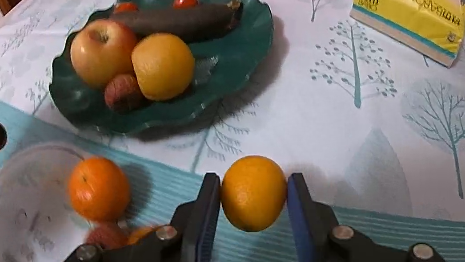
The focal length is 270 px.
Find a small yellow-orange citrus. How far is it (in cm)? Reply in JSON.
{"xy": [253, 192], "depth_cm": 10.7}
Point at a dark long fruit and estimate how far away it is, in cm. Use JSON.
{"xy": [177, 22], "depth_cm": 24.7}
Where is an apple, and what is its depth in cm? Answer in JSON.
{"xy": [102, 53], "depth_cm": 19.7}
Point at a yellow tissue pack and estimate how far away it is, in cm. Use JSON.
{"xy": [410, 13], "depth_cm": 23.8}
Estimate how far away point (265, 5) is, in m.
0.271
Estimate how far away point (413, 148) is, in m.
0.188
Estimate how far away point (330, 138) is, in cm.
19.9
